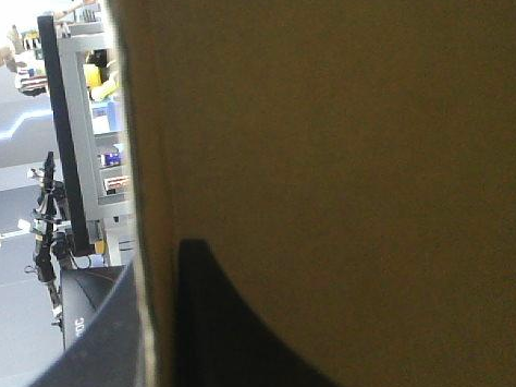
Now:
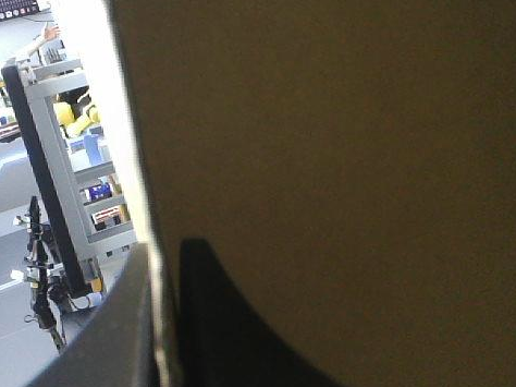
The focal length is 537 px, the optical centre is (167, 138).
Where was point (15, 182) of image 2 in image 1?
[34, 138]
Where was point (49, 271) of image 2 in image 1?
[55, 227]
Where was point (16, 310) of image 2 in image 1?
[19, 259]
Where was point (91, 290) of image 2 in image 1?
[94, 251]
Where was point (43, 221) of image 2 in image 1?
[56, 178]
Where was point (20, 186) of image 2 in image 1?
[38, 143]
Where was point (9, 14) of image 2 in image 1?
out of view
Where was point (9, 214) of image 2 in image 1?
[24, 167]
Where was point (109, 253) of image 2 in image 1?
[116, 218]
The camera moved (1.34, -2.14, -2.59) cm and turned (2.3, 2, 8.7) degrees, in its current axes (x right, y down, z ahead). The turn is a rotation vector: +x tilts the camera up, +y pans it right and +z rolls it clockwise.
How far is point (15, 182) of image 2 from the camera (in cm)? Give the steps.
In image 1: (34, 138)
Lens distortion: small
Corrected for the turn = (34, 138) rotated by (-2.3, -2, -8.7) degrees = (17, 181)
Shift in x = 17 - 15 = 2 px, too small to triangulate
Depth: about 669.1 cm
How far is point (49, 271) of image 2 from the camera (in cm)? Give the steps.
In image 1: (55, 227)
Lens distortion: small
Corrected for the turn = (55, 227) rotated by (-2.3, -2, -8.7) degrees = (51, 268)
Shift in y = 268 - 271 = -3 px, too small to triangulate
Depth: about 219.2 cm
